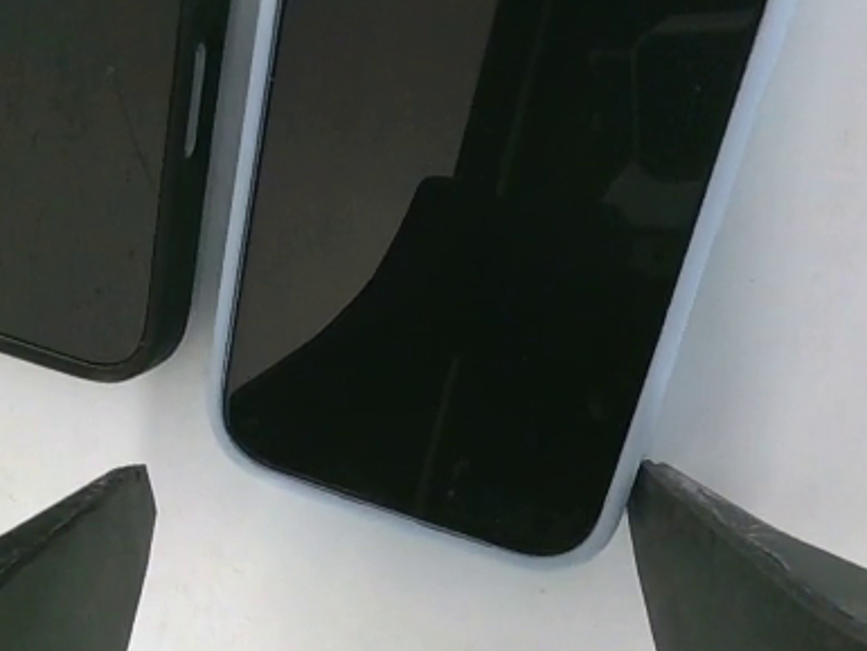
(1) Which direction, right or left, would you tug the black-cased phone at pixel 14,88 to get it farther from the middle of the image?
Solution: left
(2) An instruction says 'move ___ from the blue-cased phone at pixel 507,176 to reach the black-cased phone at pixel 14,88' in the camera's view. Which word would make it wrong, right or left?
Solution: right
